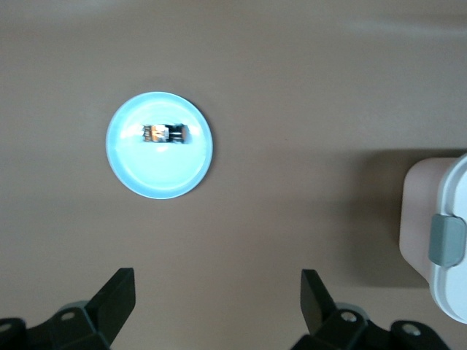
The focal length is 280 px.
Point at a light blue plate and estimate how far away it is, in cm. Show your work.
Location: (157, 170)
Edges: (106, 145), (212, 145)
Size in pixels = 212 − 106 = 106 px
Actual size ≈ 18.7 cm
Distance = focal length × actual size ÷ size in pixels = 280 × 18.7 ÷ 106 = 49.4 cm
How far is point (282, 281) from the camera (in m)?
0.533
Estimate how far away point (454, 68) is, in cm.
47.1
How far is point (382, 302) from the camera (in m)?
0.531
